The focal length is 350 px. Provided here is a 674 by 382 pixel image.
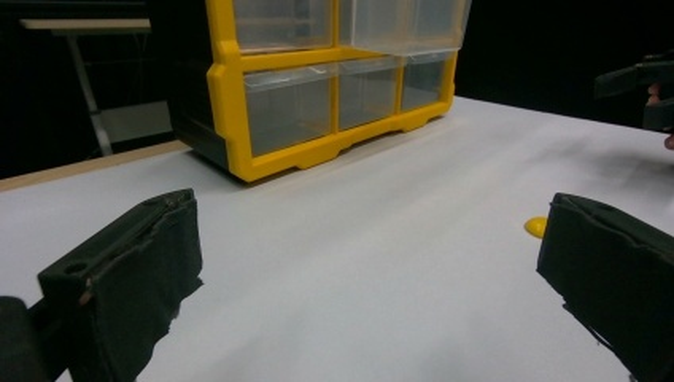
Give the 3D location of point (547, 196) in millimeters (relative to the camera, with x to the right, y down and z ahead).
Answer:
(204, 5, 332)

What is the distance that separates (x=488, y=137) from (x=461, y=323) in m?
0.35

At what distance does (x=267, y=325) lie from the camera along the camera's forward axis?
19.4 centimetres

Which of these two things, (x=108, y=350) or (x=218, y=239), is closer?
(x=108, y=350)

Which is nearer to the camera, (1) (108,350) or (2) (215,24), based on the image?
(1) (108,350)

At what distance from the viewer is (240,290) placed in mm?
219

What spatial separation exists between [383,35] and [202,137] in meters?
0.22

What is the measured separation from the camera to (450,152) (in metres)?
0.43

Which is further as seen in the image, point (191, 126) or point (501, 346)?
point (191, 126)

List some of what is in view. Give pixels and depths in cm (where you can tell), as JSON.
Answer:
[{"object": "organizer", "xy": [334, 88], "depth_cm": 38.6}, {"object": "disc", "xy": [538, 228]}]

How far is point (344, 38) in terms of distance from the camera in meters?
0.36

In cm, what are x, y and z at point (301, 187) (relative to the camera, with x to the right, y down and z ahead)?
(-3.6, -0.4, 34.5)

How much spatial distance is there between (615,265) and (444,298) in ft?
0.50

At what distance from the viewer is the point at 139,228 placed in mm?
71

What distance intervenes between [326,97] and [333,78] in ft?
0.07

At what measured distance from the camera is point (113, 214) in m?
0.30

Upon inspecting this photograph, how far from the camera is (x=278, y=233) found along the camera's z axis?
0.900 feet

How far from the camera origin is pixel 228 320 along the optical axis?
197 mm
